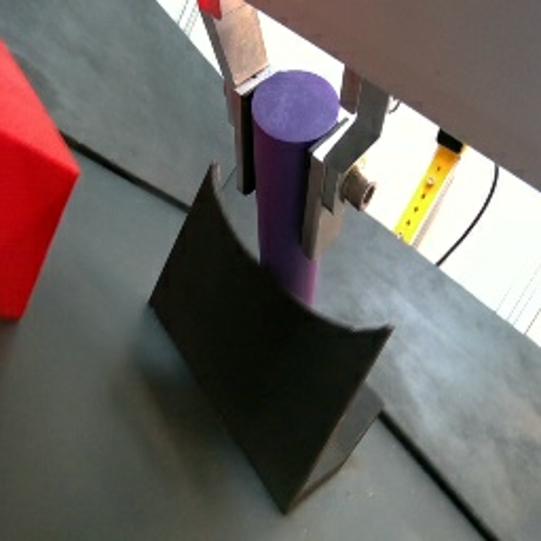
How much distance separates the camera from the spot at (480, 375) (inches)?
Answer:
14.1 in
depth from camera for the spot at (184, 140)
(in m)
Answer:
0.465 m
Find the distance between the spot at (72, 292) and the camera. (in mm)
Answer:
158 mm
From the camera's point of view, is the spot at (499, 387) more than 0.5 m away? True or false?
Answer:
false
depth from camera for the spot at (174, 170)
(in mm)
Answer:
442 mm
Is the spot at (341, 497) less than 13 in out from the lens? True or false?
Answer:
true
